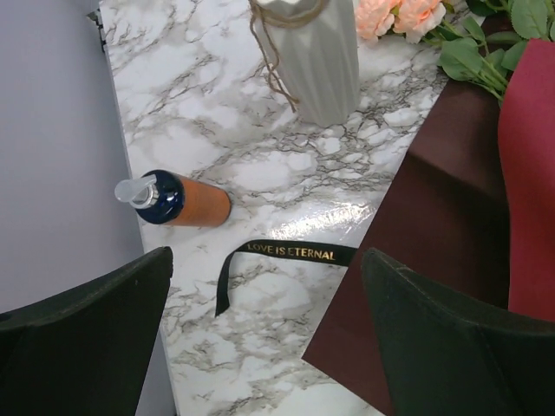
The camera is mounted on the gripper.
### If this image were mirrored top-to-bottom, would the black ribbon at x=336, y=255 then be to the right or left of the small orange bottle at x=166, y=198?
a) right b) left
a)

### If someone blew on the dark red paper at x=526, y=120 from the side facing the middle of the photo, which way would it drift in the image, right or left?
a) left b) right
b)

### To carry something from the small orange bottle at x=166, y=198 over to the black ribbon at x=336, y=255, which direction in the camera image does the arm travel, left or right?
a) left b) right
b)

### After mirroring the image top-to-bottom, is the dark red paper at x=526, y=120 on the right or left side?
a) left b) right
b)

